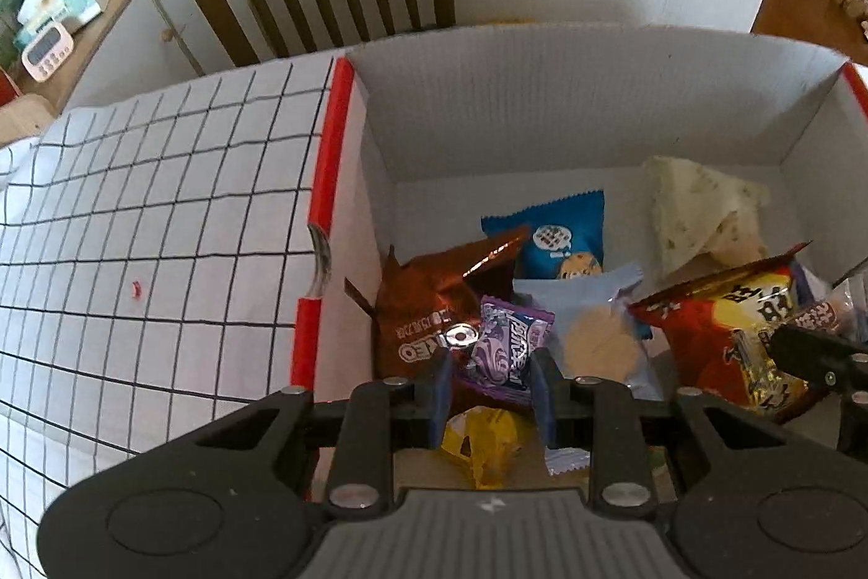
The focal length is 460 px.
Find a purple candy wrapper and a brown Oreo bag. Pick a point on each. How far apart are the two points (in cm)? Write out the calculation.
Purple candy wrapper: at (514, 331), depth ≈ 15.6 cm
Brown Oreo bag: at (428, 304), depth ≈ 19.9 cm
Gap in the image plane ≈ 3.5 cm
Depth gap = 19.9 − 15.6 = 4.3 cm
Distance = √(gap in the image plane² + depth gap²) = √(3.5² + 4.3²) = 5.5 cm
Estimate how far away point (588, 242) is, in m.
0.23
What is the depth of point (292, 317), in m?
0.26
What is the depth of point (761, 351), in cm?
17.1
